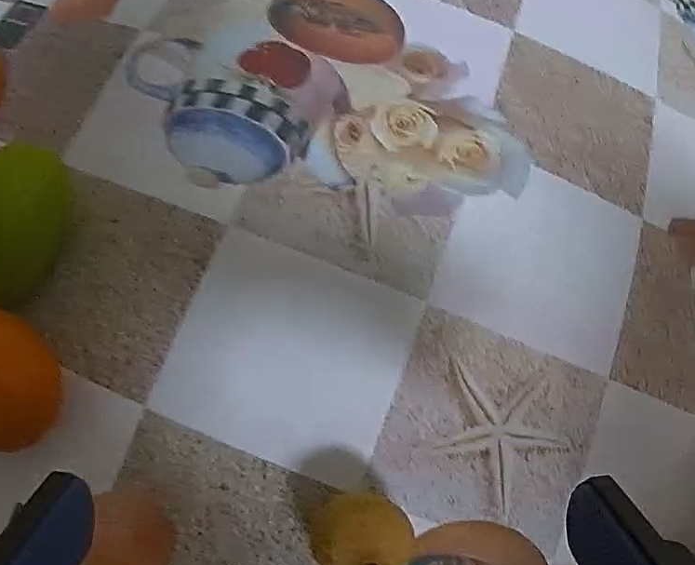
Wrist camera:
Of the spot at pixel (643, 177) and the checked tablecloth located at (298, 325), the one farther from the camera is the spot at pixel (643, 177).
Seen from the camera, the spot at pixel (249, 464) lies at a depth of 6.1 inches.
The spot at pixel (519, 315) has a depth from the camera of 7.0 inches.
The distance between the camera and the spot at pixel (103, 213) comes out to 6.9 inches.
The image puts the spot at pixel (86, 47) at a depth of 7.6 inches.
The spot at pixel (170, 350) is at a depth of 6.4 inches.
